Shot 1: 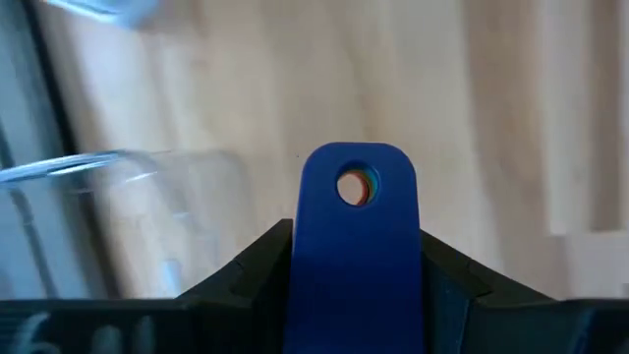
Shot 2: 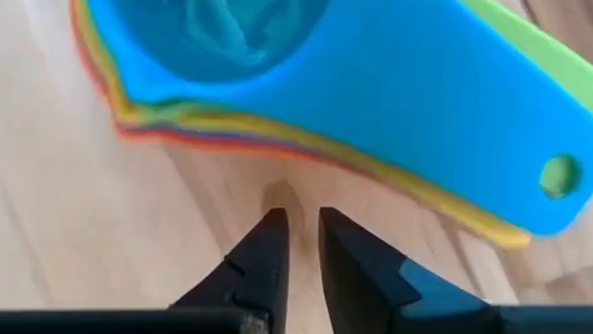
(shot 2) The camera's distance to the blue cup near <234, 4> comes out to 105 millimetres.
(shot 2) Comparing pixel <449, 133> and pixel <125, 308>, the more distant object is pixel <125, 308>.
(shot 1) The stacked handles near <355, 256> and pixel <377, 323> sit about 16 millimetres from each other.
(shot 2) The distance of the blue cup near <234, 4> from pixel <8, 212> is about 146 millimetres.
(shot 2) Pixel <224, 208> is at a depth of 163 millimetres.
